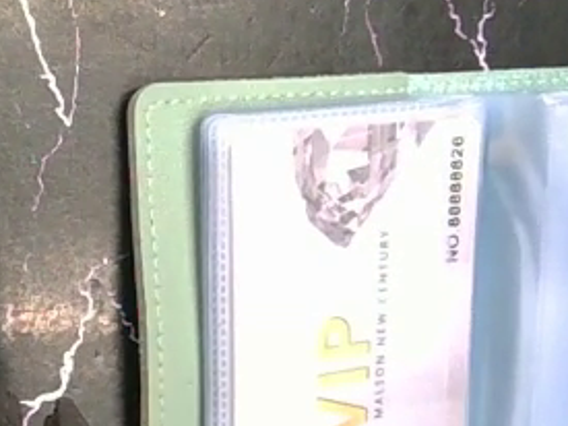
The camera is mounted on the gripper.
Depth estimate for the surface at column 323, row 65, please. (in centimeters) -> 18.4 centimeters
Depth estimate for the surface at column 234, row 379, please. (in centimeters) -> 17.2 centimeters
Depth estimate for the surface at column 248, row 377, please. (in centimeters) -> 17.3 centimeters
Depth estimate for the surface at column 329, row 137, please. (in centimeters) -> 17.6 centimeters
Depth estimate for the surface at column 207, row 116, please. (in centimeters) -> 16.9 centimeters
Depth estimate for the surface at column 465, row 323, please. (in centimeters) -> 19.7 centimeters
